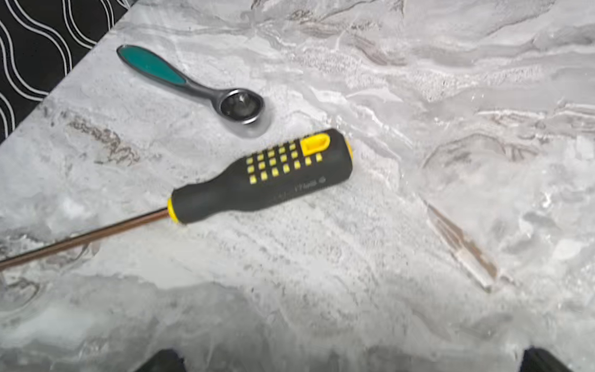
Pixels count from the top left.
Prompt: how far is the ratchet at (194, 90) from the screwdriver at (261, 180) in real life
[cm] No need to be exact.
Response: 11 cm

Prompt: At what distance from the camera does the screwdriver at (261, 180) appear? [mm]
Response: 185 mm

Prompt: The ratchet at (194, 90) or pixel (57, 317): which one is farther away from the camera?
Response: the ratchet at (194, 90)

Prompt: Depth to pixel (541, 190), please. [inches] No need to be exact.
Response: 7 in

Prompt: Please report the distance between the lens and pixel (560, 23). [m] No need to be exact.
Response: 0.25 m

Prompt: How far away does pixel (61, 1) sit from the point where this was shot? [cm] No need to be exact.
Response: 33 cm

